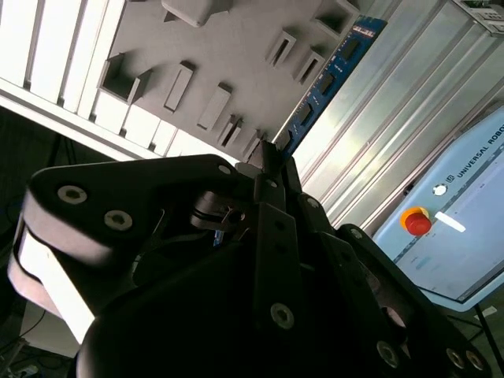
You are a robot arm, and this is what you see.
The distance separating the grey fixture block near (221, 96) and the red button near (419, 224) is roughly 28.7 centimeters.
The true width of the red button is 3.0 centimeters.
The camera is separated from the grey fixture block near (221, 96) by 34.9 centimeters.
